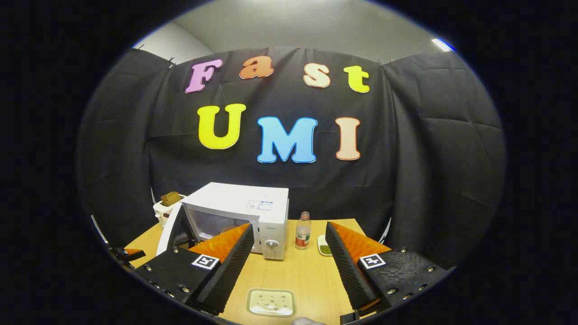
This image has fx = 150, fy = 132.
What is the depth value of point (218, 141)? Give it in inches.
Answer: About 32.0 inches.
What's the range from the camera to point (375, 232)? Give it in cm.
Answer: About 84.9 centimeters.
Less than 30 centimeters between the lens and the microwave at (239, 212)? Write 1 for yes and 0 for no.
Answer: 0
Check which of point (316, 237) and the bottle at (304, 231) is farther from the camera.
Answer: Point (316, 237).
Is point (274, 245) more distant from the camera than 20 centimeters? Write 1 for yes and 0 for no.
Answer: 1
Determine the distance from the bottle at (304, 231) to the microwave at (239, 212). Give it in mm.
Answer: About 251 millimeters.
